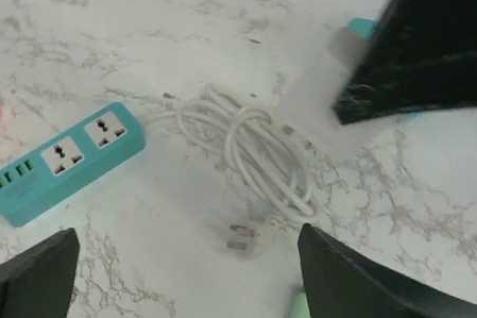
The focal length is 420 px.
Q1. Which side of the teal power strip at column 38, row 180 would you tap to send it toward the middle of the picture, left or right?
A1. left

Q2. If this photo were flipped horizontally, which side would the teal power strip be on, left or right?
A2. right

